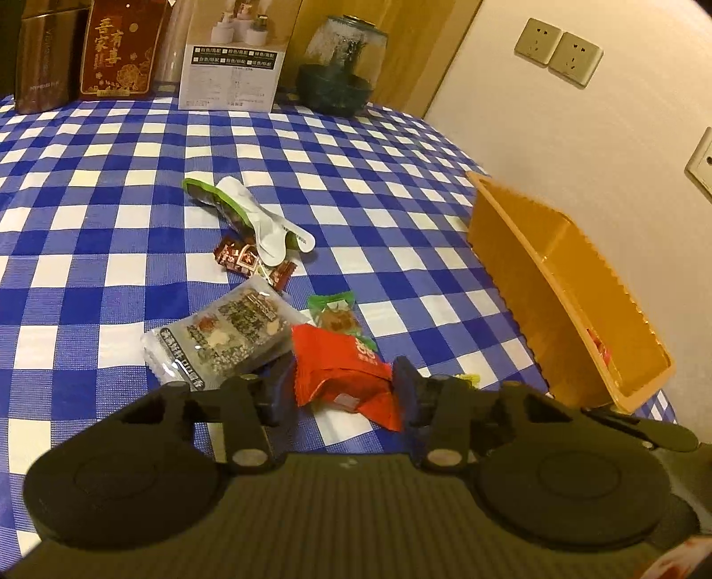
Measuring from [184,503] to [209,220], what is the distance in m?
0.220

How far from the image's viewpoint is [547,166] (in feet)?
1.517

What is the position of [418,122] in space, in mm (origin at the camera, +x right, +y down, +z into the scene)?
(154, -339, 645)

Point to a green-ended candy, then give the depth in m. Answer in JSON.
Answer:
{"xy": [336, 316], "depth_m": 0.191}

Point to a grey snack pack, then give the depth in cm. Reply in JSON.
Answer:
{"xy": [223, 334], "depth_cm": 15.1}

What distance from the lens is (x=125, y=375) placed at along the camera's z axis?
13.3cm

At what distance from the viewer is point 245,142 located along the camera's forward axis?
332 millimetres

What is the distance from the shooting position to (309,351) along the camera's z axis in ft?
0.490

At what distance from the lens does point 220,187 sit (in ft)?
0.789

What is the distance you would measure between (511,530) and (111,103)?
1.695 feet

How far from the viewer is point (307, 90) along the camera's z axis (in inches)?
17.87

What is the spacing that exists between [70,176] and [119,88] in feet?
0.673

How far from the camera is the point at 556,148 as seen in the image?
441mm

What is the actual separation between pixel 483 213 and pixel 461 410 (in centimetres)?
26.5

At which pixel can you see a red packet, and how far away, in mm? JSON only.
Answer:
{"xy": [343, 369], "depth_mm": 140}

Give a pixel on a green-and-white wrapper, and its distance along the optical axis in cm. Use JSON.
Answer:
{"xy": [249, 214], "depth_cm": 22.0}

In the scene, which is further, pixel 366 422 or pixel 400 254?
pixel 400 254

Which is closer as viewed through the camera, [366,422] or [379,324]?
[366,422]

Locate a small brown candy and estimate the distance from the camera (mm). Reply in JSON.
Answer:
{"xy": [245, 260], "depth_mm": 202}

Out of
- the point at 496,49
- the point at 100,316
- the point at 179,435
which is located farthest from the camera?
the point at 496,49

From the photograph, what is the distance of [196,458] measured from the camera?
55 mm

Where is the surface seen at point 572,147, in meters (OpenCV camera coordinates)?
(0.367, -0.217, 0.415)
